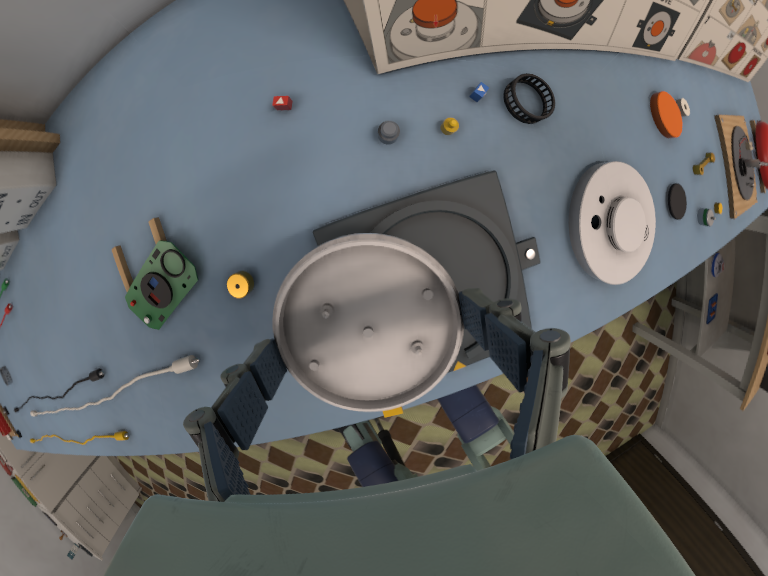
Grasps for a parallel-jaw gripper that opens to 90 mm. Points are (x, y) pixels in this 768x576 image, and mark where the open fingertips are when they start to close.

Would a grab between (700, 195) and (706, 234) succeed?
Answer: Yes

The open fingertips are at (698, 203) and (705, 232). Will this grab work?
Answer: Yes

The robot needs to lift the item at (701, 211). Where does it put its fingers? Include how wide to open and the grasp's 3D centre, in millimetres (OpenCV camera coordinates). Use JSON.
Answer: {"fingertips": [[702, 233], [703, 199]], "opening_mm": 47, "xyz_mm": [433, -97, 225]}

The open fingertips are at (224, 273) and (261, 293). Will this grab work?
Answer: Yes

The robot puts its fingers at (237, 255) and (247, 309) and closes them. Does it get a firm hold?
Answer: Yes

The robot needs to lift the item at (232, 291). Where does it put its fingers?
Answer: [[230, 261], [255, 304]]

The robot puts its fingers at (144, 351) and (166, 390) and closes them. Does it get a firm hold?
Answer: Yes

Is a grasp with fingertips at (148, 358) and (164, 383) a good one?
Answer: Yes

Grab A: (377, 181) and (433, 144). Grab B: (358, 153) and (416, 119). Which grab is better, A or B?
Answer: B

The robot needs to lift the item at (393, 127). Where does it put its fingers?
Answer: [[364, 129], [411, 140]]

